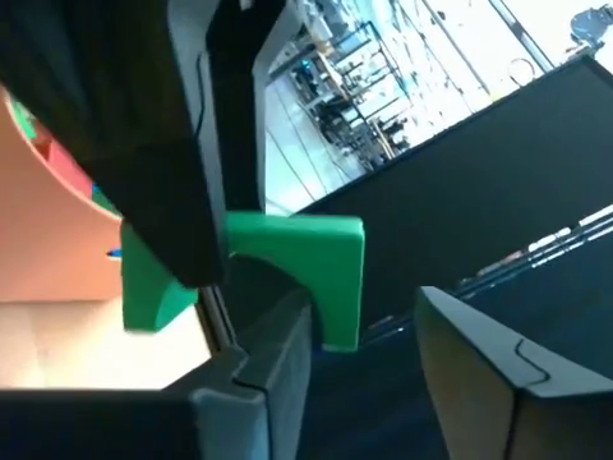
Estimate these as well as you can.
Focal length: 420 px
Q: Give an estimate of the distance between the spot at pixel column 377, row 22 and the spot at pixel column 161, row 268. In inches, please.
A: About 199 inches
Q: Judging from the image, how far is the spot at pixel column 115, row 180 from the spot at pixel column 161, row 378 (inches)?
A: About 11 inches
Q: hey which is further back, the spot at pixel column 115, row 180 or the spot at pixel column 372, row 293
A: The spot at pixel column 372, row 293
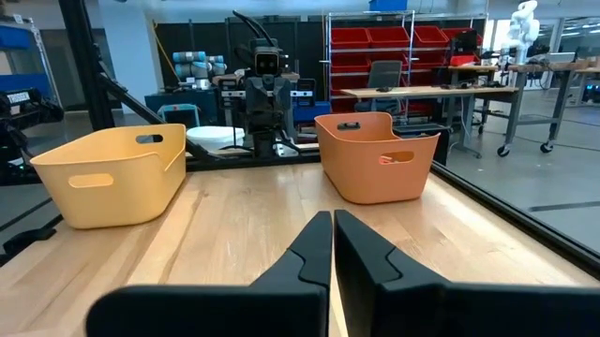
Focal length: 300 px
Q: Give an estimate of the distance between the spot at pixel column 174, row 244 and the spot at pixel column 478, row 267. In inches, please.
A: About 16 inches
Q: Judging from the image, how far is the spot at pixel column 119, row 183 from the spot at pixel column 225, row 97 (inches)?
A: About 9 inches
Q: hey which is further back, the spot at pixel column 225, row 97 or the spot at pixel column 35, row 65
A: The spot at pixel column 35, row 65
